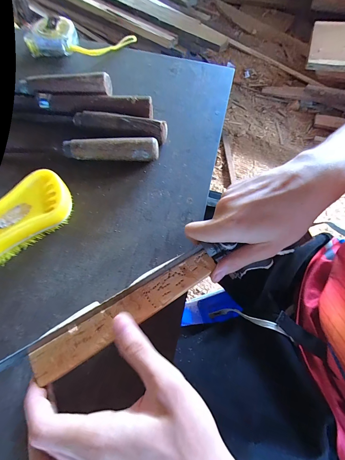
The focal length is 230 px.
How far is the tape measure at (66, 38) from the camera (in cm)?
38.0
